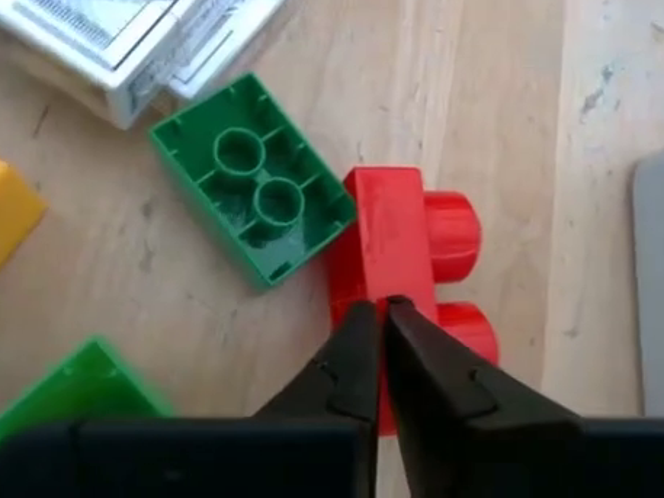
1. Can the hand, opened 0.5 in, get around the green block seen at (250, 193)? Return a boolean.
False
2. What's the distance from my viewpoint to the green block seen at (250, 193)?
About 10 cm from the camera.
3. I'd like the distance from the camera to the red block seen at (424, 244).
Looks like 10 cm.
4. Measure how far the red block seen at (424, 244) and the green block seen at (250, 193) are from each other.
4 cm
